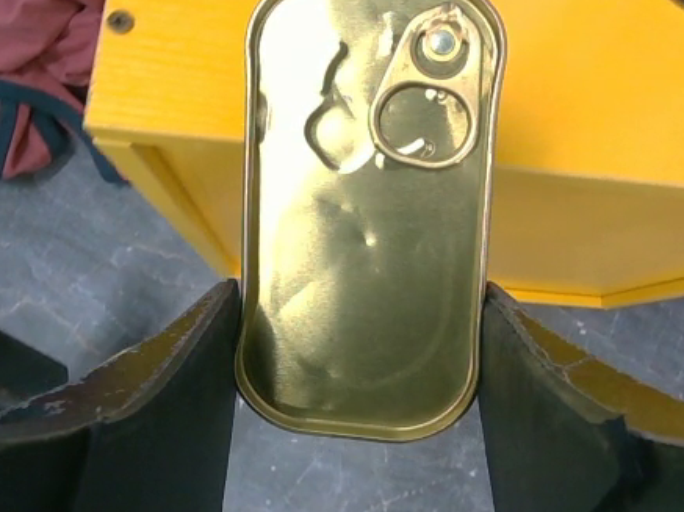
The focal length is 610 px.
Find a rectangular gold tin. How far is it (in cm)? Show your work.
Position in the image: (368, 198)
Edges: (247, 199), (487, 209)
Apparent size = sqrt((487 - 247)^2 + (209 - 199)^2) = 240 px
True size ≈ 5.0 cm
Depth = focal length * true size / apparent size = 610 * 5.0 / 240 = 12.7 cm
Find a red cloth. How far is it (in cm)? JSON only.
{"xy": [10, 11], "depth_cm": 47.0}
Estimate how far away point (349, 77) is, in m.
0.125
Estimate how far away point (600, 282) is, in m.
0.471
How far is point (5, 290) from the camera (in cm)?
50.4
